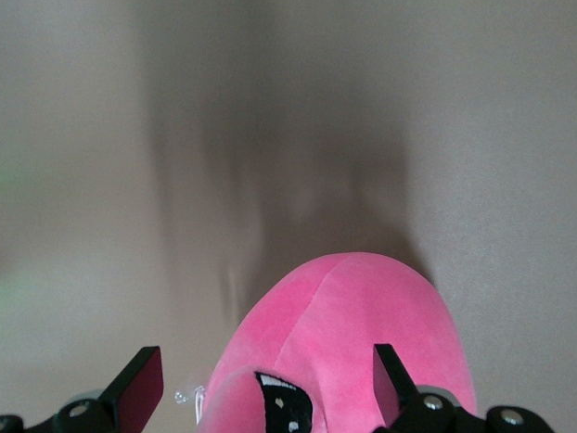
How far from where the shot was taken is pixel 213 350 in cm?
33.4

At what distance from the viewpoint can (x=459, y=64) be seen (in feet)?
0.816

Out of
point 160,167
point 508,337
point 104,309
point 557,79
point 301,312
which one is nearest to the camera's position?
point 301,312

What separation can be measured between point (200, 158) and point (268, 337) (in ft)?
0.631

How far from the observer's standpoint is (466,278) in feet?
0.859

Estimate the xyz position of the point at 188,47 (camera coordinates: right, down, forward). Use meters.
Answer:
(-0.086, -0.145, 0.309)

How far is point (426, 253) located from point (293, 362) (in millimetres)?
152

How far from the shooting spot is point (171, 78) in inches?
12.50

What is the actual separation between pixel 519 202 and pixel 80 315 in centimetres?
42.1

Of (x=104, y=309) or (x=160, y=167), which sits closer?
(x=160, y=167)

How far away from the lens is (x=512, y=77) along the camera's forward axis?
0.240m

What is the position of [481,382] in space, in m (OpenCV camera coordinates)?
(0.146, 0.125, 0.265)

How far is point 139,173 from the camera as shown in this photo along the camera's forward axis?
13.29 inches

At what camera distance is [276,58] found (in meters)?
0.287

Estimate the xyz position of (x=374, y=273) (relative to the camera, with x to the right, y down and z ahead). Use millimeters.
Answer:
(49, 33, 204)

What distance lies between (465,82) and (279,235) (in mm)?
178

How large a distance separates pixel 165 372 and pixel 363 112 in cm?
30.5

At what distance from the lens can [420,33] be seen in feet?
0.834

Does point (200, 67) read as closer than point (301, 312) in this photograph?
No

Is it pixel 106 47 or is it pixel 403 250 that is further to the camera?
pixel 106 47

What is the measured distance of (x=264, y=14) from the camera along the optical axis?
0.286 m

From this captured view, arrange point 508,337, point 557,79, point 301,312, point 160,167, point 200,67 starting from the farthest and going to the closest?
point 160,167 > point 200,67 > point 508,337 > point 557,79 > point 301,312

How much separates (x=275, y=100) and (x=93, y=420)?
0.248 m
